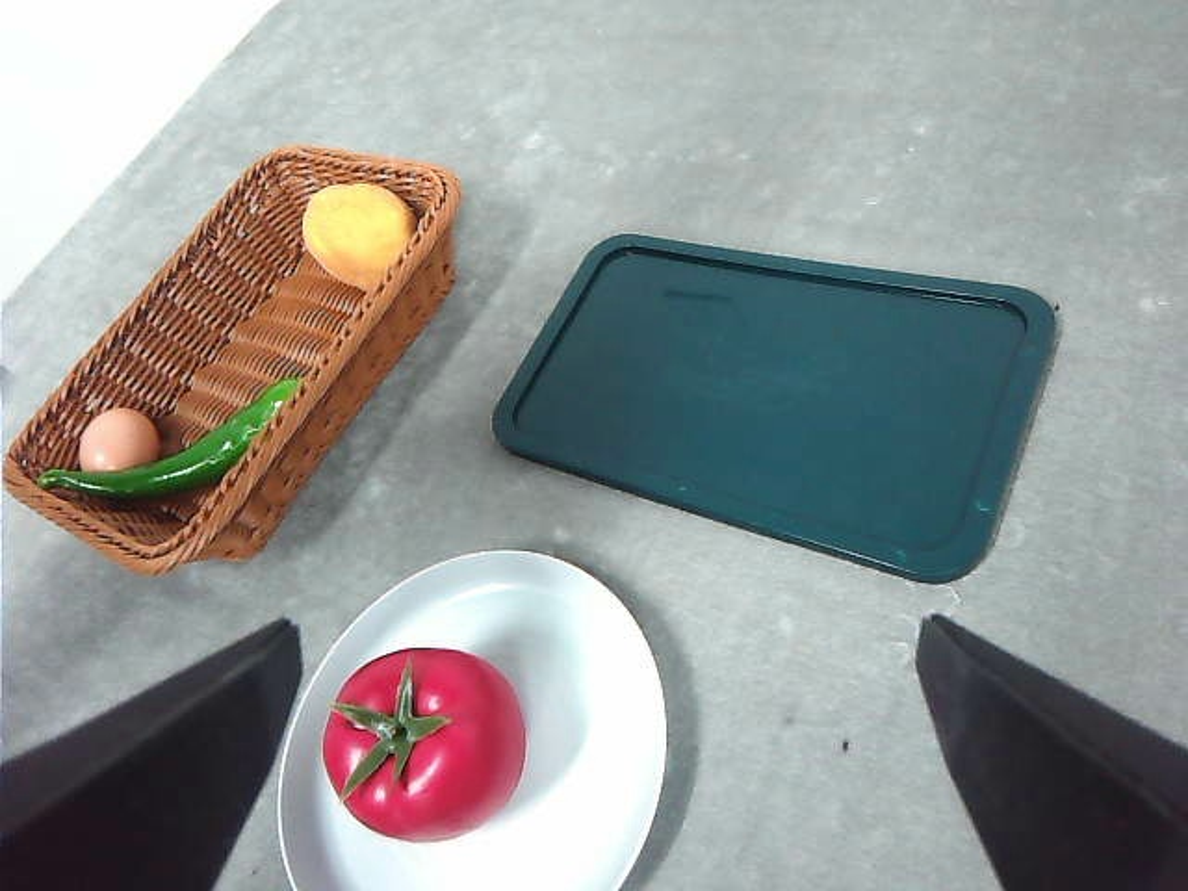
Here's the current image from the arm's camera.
Q: What is the distance between the camera and the green chili pepper at pixel (188, 455), in inches? A rough figure will do. Leave out the unit.
A: 19
Q: Compute the real length of the dark green tray at pixel (780, 398). Measure in inches. A rough figure will do. Leave out the unit.
A: 11
Q: Give an estimate of the distance between the dark green tray at pixel (780, 398) and the egg at pixel (117, 440). Measure in inches. A rough figure will do. Leave out the unit.
A: 15
Q: The egg at pixel (117, 440) — depth, in inches? A rough figure will do. Leave out the unit.
A: 20
Q: Compute the norm of the vector from the orange fruit at pixel (357, 231) to the green chili pepper at pixel (188, 455). Measure in inches. A rough figure will do. Leave out the unit.
A: 7
Q: What distance is the orange fruit at pixel (357, 231) from the camera at, in inches? A rough figure will do. Leave out the unit.
A: 20
